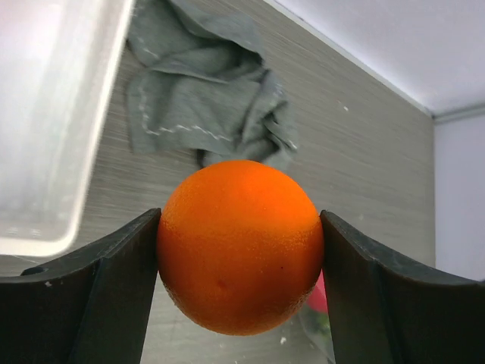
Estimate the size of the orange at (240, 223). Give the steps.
Real size ≈ 6.9 cm
Edge pixels: (240, 161), (240, 334)
Apparent size = 334 − 161 = 173 px
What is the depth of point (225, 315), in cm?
10.6
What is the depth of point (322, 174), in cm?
51.0
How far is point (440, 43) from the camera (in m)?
0.566
